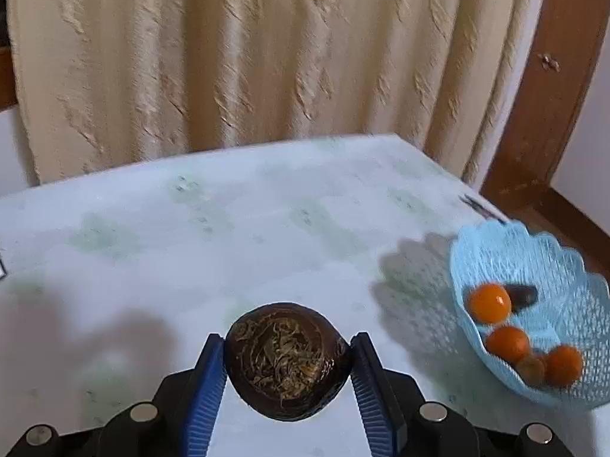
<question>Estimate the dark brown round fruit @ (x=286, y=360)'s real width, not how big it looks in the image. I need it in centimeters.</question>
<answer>About 3.8 cm.</answer>
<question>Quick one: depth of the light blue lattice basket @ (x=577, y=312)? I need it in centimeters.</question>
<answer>The camera is 29.3 cm from the light blue lattice basket @ (x=577, y=312).</answer>
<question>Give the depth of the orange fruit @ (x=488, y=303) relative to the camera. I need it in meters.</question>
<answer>Maybe 0.283 m.</answer>
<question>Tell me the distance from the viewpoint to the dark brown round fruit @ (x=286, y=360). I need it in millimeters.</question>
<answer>109 mm.</answer>
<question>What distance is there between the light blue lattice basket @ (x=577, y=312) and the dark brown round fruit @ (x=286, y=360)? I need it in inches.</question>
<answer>14.1 in</answer>
